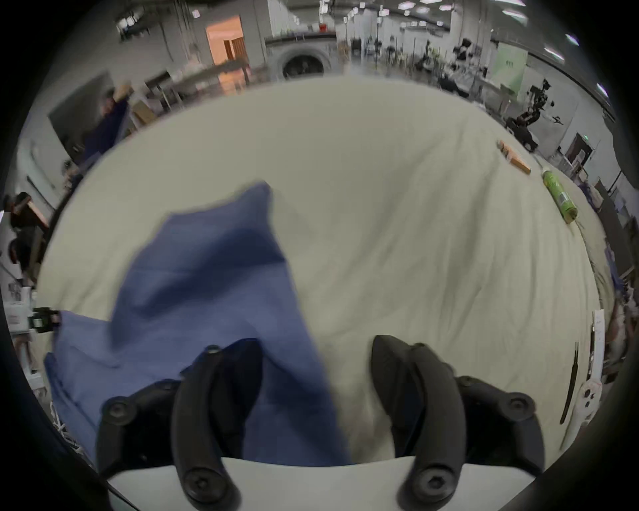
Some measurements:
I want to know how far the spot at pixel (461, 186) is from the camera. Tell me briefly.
Around 179 millimeters.

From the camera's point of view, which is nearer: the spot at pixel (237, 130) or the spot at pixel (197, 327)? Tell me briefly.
Should be the spot at pixel (197, 327).

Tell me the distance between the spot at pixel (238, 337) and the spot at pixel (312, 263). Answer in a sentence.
My estimate is 103 millimeters.

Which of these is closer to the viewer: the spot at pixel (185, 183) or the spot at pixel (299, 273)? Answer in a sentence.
It looks like the spot at pixel (299, 273) is nearer.

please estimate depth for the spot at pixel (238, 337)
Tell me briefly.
About 159 millimeters from the camera.

